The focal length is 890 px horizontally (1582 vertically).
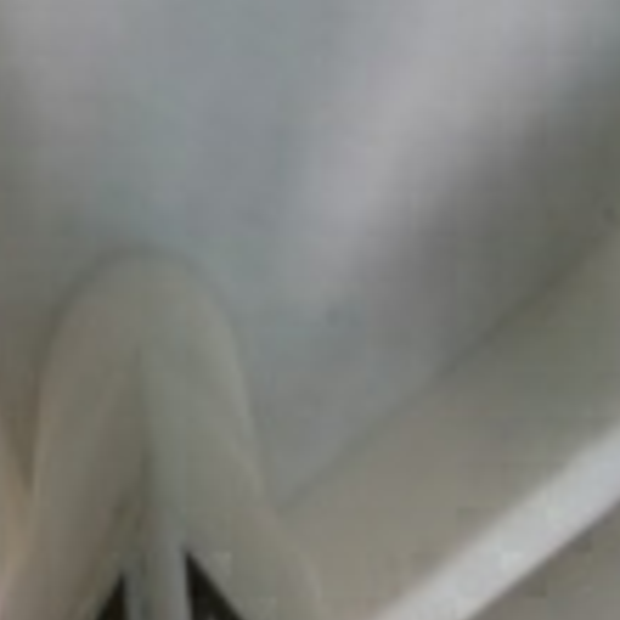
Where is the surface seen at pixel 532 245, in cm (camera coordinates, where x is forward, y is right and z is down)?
(15.1, 3.6, -0.6)

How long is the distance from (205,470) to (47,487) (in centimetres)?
2.5

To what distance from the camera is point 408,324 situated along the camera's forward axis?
14.9cm

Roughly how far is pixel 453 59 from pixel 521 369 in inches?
1.15

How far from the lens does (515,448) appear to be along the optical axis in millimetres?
137

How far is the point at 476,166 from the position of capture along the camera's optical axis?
0.146 metres

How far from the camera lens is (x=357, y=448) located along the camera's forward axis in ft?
0.499

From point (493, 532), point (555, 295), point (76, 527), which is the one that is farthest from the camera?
point (555, 295)

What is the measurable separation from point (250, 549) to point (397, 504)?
0.141ft

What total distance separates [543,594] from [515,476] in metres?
0.022

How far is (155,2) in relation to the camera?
5.06 inches

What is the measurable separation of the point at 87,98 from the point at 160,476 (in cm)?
4.8

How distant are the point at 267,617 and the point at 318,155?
53 millimetres

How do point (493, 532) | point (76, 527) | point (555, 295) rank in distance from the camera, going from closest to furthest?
point (76, 527) → point (493, 532) → point (555, 295)

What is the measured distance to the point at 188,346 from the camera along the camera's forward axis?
0.126 meters

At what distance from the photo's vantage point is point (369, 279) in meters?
0.146

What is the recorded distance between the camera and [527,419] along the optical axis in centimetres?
13.9

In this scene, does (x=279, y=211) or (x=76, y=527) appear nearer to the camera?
(x=76, y=527)

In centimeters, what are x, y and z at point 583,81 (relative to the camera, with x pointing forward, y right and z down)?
(14.7, 4.2, -2.0)

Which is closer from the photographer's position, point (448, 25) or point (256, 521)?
point (256, 521)

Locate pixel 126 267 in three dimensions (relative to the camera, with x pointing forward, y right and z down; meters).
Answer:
(0.134, -0.028, -0.004)

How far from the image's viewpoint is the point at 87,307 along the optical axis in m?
0.132
